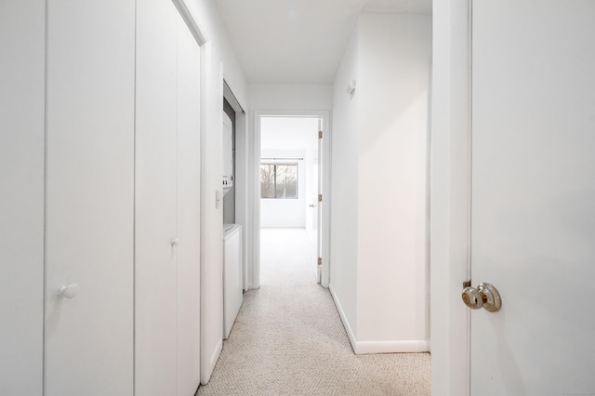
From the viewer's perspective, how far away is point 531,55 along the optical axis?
56 cm

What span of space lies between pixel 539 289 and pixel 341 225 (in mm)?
1944

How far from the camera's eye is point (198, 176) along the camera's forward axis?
150cm

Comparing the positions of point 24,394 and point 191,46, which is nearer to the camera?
point 24,394

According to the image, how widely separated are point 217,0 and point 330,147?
5.85 ft

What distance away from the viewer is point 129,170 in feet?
2.75

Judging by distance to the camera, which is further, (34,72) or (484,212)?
(484,212)

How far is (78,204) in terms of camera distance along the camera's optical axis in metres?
0.63

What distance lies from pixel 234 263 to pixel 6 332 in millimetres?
1922

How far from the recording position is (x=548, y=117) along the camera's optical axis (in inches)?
20.7

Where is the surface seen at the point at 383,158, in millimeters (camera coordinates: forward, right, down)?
(1884, 622, -286)

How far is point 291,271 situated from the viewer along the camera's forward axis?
3818 mm

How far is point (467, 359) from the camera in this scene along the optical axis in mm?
756

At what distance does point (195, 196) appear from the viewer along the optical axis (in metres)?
1.46

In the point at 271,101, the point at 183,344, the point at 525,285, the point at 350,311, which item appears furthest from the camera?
the point at 271,101

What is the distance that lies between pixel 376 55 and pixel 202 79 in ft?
3.98

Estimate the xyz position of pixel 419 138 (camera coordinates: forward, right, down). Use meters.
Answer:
(1.89, 0.89, -0.43)

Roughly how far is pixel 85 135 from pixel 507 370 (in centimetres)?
117

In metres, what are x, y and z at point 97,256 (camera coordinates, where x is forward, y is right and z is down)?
(0.70, -0.54, 0.16)

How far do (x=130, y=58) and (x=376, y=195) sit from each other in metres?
1.60

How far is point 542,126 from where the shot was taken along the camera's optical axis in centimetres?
54

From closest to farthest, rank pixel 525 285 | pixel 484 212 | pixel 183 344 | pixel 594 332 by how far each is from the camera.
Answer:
1. pixel 594 332
2. pixel 525 285
3. pixel 484 212
4. pixel 183 344

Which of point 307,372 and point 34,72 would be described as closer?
point 34,72
